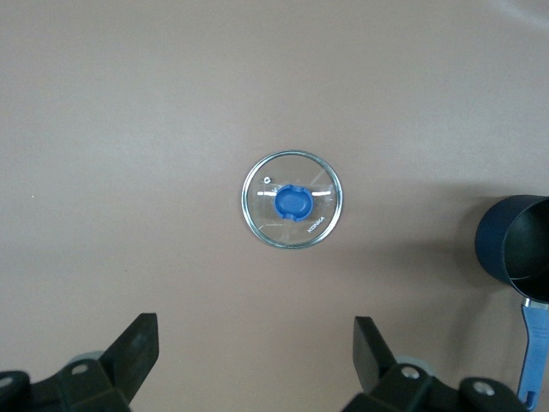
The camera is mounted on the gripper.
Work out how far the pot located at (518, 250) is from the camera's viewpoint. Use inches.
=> Approx. 22.7 inches
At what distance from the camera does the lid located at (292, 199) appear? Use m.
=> Approx. 0.522 metres
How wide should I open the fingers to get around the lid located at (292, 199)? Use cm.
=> Approx. 17.3 centimetres
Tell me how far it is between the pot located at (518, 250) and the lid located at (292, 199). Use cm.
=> Approx. 41.2 centimetres
